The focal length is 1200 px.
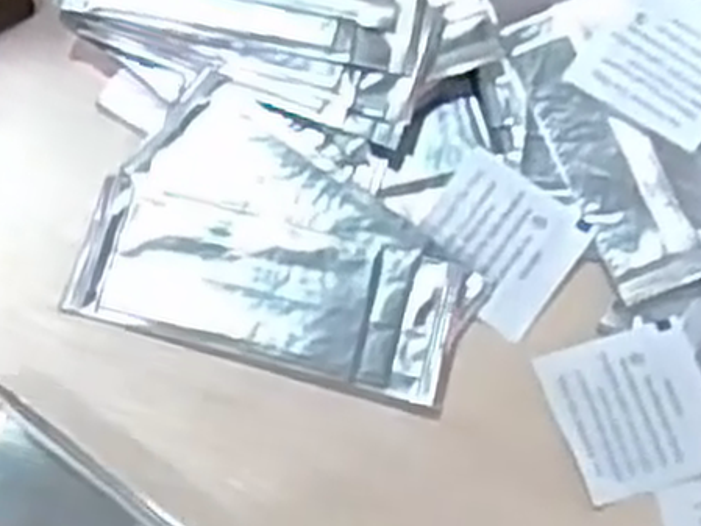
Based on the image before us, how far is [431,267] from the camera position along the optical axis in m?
0.392

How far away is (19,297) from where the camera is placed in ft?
1.232

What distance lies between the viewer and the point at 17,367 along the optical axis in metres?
0.368

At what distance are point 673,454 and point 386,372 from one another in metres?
0.093

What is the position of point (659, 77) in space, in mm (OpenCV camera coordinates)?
(105, -64, 418)

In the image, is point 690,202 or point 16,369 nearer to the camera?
point 16,369

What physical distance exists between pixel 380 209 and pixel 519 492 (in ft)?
0.330

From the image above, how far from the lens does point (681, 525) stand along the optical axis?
380 millimetres

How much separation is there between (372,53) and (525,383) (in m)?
0.121

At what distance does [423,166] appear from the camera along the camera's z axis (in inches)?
16.18

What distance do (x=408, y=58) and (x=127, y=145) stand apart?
0.100 meters

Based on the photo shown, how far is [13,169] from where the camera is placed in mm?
392

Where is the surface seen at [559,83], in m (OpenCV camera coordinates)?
(0.072, -0.062, 0.419)

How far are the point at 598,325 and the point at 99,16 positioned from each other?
0.196 m

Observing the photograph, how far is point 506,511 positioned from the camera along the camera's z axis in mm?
377

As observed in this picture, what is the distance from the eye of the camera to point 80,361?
1.219ft

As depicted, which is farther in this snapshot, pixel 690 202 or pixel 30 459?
pixel 690 202

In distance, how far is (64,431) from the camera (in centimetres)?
36.5

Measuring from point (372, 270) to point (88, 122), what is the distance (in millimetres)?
109

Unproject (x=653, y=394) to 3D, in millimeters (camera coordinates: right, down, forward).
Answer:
(96, 42, 394)
